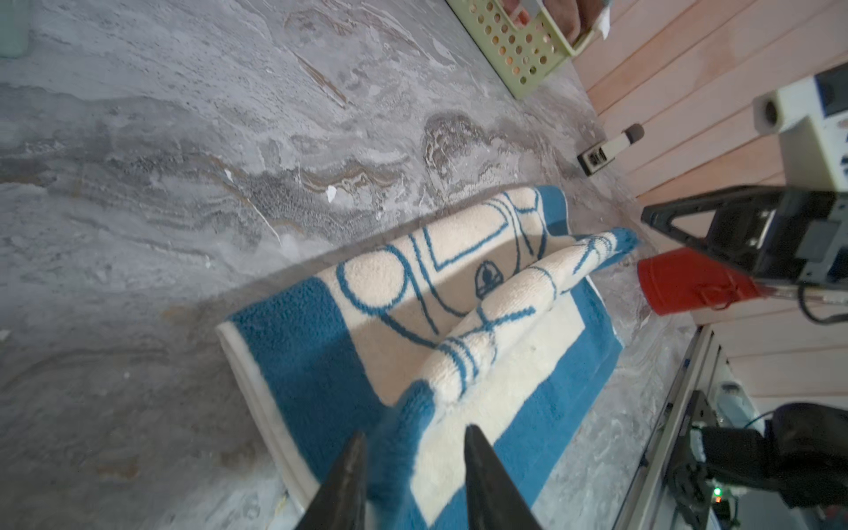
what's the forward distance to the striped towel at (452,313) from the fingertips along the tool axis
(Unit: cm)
That'd be 11.7cm.
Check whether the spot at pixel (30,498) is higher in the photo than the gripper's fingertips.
No.
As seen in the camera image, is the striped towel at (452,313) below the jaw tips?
No.
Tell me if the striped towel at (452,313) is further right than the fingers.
Yes
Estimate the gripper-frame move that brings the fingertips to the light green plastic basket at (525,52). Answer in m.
It's 0.144m right, 0.152m up and 0.386m forward.
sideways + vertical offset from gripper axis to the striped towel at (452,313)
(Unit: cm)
Go 2.8cm right and 3.3cm down.
